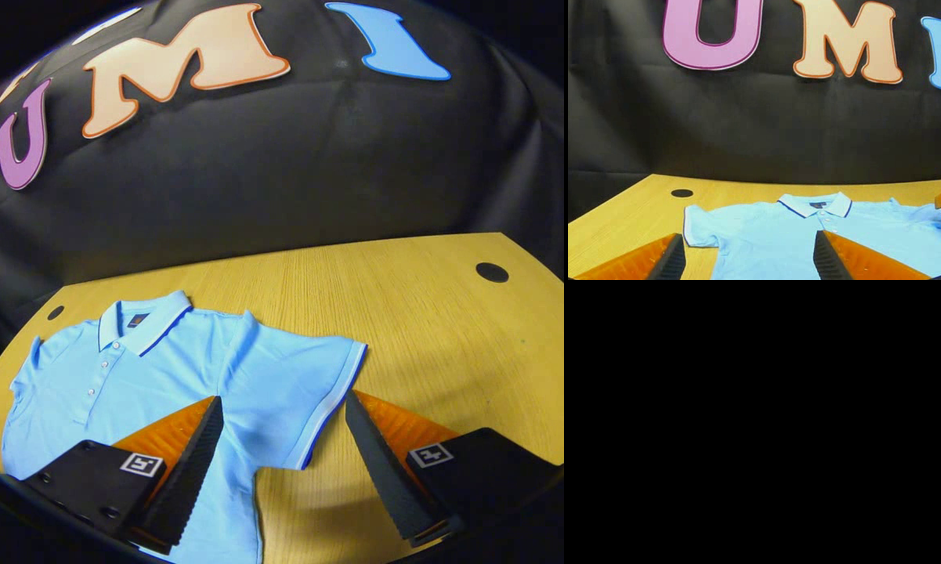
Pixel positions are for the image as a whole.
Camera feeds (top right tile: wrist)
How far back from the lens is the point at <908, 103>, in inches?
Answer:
Roughly 25.6 in.
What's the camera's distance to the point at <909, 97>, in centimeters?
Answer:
Roughly 64.9 cm.
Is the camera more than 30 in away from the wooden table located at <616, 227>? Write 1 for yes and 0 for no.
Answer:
0
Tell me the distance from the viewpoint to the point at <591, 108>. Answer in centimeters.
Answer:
Roughly 61.9 cm.
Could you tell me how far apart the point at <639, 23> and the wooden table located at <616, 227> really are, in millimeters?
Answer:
Roughly 597 mm.
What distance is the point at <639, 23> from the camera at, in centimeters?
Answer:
Roughly 60.7 cm.
